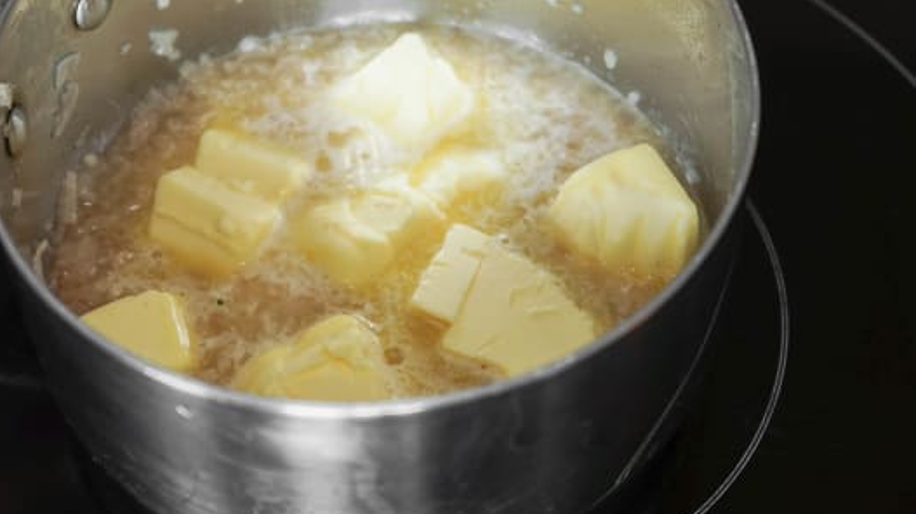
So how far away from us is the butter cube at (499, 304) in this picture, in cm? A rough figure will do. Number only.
51
